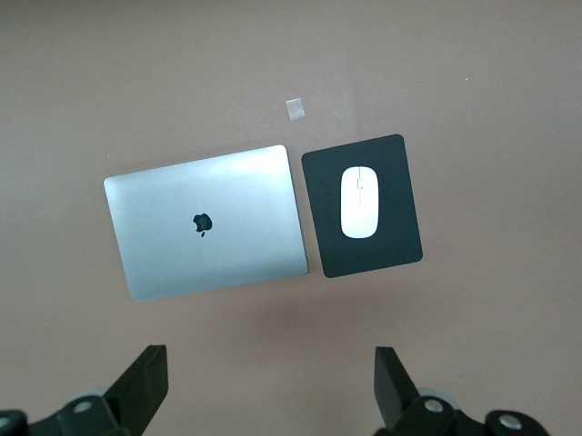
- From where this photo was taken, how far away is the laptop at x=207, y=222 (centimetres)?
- 56.7 cm.
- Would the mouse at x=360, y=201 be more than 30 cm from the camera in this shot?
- Yes.
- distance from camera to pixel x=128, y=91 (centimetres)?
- 55.9 cm.
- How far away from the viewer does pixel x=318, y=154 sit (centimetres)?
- 55.8 cm.
